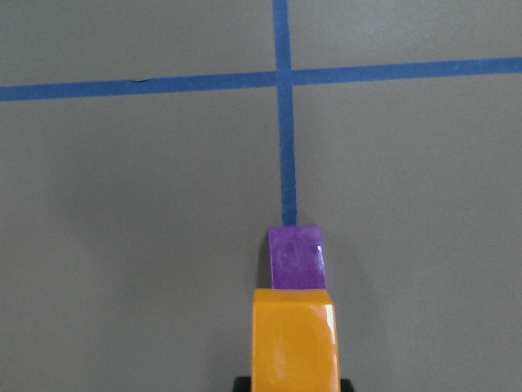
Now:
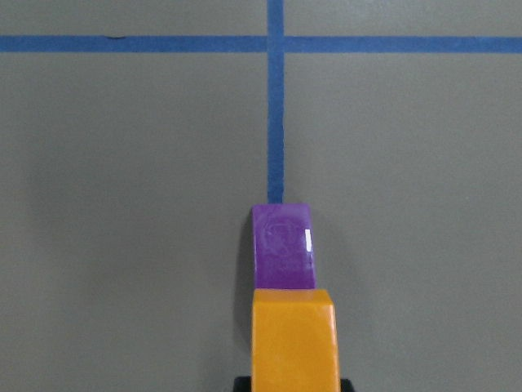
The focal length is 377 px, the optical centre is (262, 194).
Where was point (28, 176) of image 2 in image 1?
[67, 209]
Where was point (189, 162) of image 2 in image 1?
[210, 191]
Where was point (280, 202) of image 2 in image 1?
[293, 224]
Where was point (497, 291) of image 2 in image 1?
[506, 300]
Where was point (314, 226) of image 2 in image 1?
[326, 245]
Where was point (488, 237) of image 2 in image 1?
[494, 249]
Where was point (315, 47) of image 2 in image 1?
[320, 79]
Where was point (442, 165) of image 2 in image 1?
[446, 183]
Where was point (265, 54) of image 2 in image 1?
[275, 88]
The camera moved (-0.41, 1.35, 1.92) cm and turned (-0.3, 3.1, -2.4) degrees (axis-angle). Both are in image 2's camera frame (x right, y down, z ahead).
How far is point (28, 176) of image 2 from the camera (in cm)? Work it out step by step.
Same point in image 1: (67, 209)
Lens distortion: small
Without the rotation = (67, 209) rotated by (0.3, -3.1, 2.4) degrees = (40, 199)
Disparity in y = 199 - 176 = 23 px
Pixels from centre = 199 - 194 = 5 px
Depth = (focal length * move down - pixels from centre * move ahead) / disparity = (377 * 1.35 - 5 * 1.92) / 23 = (508.95 - 9.6) / 23 = 499.35 / 23 = 21.7 cm
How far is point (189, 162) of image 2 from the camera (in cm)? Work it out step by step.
Same point in image 1: (210, 191)
Lens distortion: small
Without the rotation = (210, 191) rotated by (0.3, -3.1, 2.4) degrees = (189, 186)
Disparity in y = 186 - 162 = 24 px
Pixels from centre = 186 - 194 = -8 px
Depth = (focal length * move down - pixels from centre * move ahead) / disparity = (377 * 1.35 - (-8) * 1.92) / 24 = (508.95 - (-15.36)) / 24 = 524.31 / 24 = 21.8 cm
